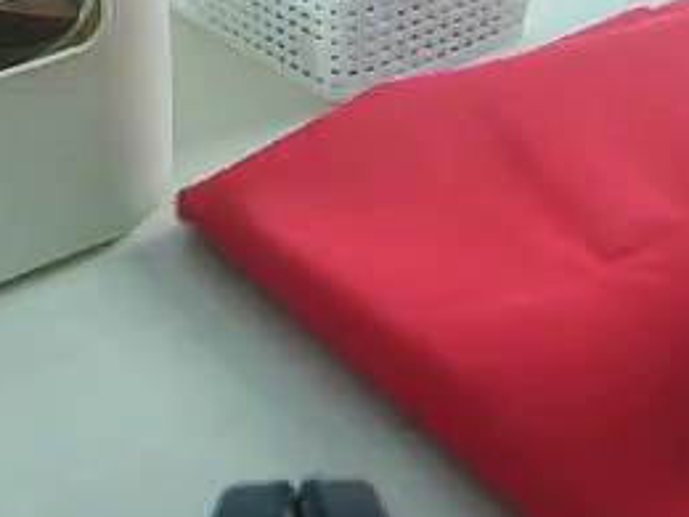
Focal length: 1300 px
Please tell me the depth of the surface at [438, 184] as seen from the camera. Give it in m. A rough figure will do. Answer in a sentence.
The camera is separated from the surface at [438, 184] by 0.53 metres.
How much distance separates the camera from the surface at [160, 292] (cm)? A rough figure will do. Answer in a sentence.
In camera coordinates, the surface at [160, 292] has a depth of 49 centimetres.
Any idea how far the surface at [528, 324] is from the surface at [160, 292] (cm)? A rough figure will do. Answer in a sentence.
A string stretched from the surface at [528, 324] to the surface at [160, 292] would measure 14 centimetres.
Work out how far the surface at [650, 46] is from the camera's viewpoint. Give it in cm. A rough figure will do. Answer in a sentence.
The distance between the lens and the surface at [650, 46] is 63 centimetres.
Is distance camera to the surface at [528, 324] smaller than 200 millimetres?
no
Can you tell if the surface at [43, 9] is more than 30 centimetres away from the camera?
yes
